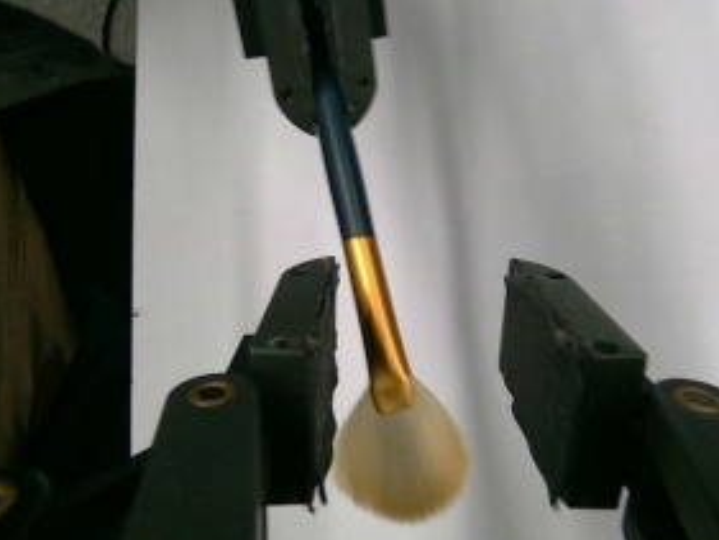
Query: How long would a straight line from the brush at [374, 326] to the spot at [653, 24] be?
Result: 8.9 inches
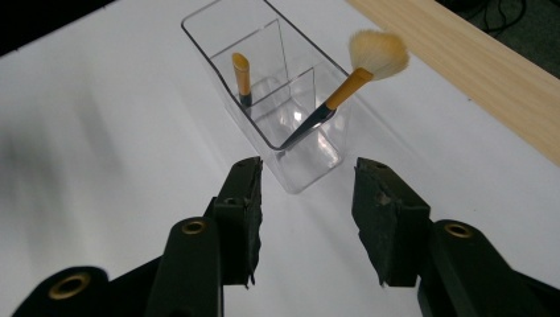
Query: How long would a straight line from the fluffy brush at [370, 62] to the small flat brush at [242, 78] be?
Result: 2.5 inches
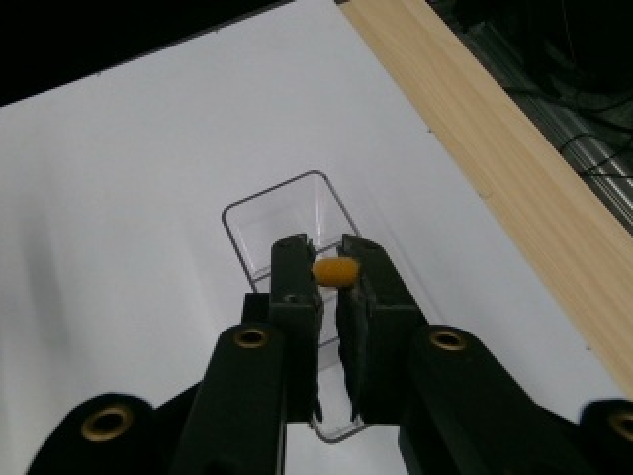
Query: How long would a straight line from the light wooden strip at [533, 187] to the spot at [386, 434] be?
Result: 9.6 inches
